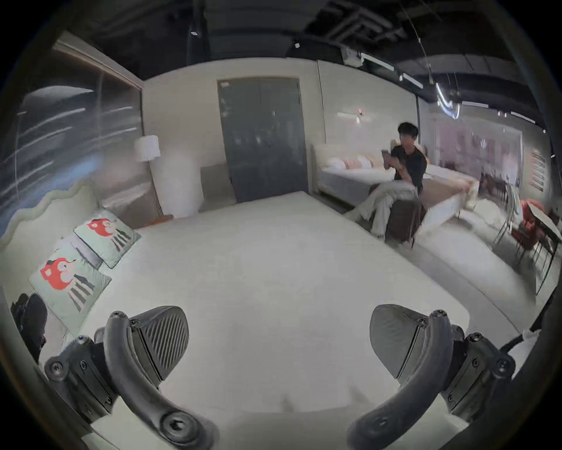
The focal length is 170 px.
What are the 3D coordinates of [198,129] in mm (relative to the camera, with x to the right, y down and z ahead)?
(-1357, -1571, 2214)

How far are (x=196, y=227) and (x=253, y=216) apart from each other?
15.93 inches

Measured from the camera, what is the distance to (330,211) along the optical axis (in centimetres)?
105.1

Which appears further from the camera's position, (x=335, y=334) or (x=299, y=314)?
(x=299, y=314)

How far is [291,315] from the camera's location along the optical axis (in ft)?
1.393

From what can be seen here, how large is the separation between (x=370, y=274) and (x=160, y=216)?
9.675 feet

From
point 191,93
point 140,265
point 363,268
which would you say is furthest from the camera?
point 191,93

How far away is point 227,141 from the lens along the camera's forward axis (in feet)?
8.040

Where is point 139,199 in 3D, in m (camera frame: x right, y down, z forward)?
(-2.044, -0.388, 1.810)

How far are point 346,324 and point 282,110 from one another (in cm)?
314.0

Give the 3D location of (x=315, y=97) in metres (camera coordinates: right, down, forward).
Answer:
(0.662, -2.438, 2.512)

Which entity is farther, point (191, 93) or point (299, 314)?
point (191, 93)

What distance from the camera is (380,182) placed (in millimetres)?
1711

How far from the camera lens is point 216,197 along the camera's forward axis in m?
1.986

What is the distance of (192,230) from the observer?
1007 mm

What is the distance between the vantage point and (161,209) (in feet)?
7.930

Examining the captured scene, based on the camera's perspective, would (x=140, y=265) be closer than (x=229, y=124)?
Yes

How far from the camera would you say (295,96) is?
2.429 m

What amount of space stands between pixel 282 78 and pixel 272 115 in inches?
30.57

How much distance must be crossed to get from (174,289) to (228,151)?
99.81 inches

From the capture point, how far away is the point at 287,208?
117.5 cm

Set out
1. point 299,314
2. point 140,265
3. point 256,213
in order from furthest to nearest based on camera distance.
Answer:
point 256,213, point 140,265, point 299,314

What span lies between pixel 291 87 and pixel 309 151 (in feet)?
4.261
